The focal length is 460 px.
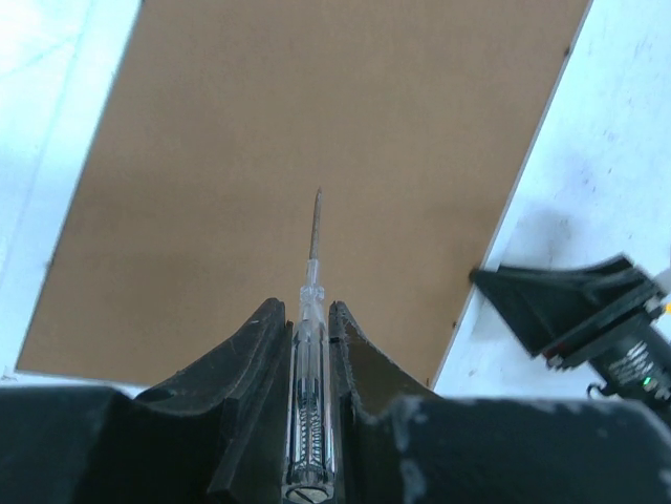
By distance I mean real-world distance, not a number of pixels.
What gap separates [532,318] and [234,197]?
0.26m

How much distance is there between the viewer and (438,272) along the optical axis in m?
0.38

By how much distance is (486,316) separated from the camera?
44.6 centimetres

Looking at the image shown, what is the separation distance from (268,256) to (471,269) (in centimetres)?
18.9

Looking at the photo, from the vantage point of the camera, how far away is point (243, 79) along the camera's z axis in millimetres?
269

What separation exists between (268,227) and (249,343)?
197 millimetres

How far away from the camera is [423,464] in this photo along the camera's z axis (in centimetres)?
3.1

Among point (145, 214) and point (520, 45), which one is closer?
point (145, 214)

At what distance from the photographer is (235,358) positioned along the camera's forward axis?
9.2 centimetres

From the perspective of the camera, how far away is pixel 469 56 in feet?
1.13

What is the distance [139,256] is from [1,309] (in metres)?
0.07

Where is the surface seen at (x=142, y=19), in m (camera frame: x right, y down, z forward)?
(-0.102, -0.122, 0.235)

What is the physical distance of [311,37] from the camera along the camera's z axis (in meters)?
0.28

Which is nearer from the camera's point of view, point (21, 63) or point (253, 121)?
point (21, 63)

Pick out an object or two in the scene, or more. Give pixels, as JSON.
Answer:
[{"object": "clear plastic handle", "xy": [312, 352]}]

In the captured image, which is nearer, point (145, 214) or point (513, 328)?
point (145, 214)

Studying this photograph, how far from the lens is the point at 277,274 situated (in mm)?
299

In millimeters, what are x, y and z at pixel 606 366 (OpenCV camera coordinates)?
(211, 90, 355)
